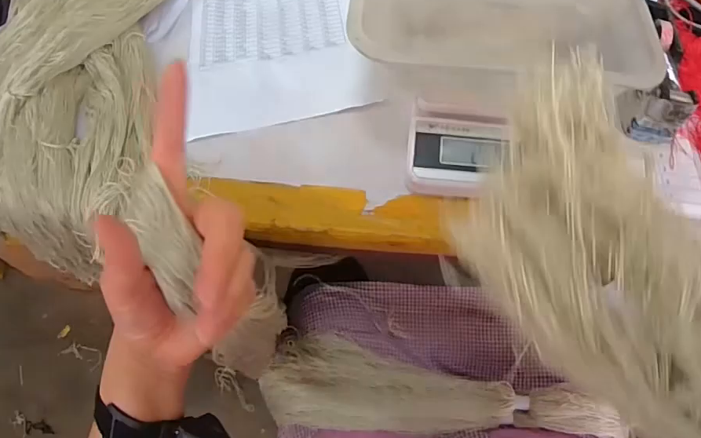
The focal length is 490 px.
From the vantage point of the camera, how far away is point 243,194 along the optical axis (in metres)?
0.424

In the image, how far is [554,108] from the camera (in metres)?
0.281

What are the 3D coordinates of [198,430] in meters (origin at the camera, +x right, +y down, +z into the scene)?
(-0.108, 0.139, 0.289)

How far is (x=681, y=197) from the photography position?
0.400 m

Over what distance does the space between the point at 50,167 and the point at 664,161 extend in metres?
0.632

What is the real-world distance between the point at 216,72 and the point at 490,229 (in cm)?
34.8

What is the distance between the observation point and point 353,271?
71.1cm

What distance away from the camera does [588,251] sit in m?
0.260

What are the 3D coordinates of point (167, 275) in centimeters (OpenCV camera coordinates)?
(-10.3, 3.3, 25.5)

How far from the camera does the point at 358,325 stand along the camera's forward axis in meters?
0.592

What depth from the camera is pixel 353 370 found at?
51.9 centimetres

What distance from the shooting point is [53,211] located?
42.2cm

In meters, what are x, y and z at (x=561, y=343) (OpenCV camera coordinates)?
(0.116, 0.074, 0.251)

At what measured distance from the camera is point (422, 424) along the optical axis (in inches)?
18.45
